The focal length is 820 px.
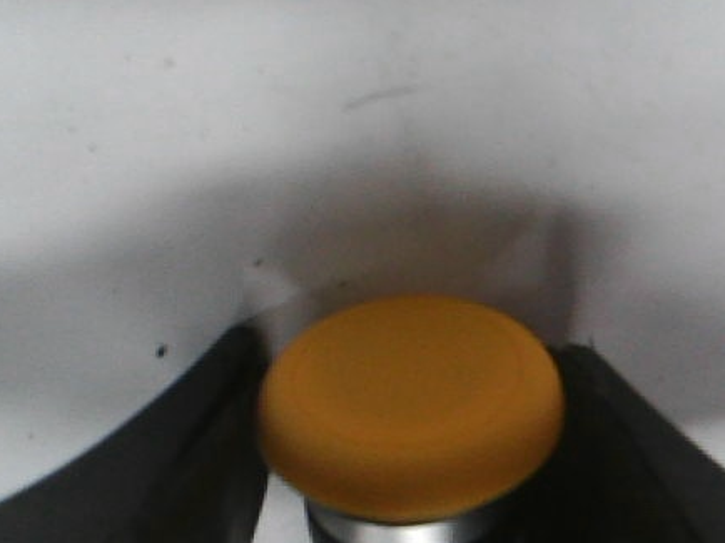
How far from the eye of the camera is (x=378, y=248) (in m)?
0.113

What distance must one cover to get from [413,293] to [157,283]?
0.035m

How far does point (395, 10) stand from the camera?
0.099 m

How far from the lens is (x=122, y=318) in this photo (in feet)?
0.380

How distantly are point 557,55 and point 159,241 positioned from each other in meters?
0.058

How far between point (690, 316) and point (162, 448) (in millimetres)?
77

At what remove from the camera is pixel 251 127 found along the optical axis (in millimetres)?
105

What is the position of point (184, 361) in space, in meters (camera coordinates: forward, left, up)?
(0.119, 0.025, -0.013)

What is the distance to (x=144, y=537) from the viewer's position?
75 mm

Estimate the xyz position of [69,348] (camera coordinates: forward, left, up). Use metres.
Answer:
(0.117, 0.040, -0.010)

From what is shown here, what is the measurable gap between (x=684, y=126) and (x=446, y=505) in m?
0.058

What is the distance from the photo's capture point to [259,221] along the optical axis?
0.363ft

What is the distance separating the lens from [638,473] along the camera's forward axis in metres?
0.085

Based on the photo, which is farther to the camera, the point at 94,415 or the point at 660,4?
the point at 94,415

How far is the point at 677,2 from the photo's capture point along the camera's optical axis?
0.100 m

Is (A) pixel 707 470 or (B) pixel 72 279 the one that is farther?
(B) pixel 72 279

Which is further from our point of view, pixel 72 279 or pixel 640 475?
pixel 72 279

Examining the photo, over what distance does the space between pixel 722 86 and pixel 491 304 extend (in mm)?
43

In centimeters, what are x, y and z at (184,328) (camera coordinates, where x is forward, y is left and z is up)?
(11.7, 2.5, -0.8)

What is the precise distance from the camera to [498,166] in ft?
0.356

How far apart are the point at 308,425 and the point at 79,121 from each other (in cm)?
4.7
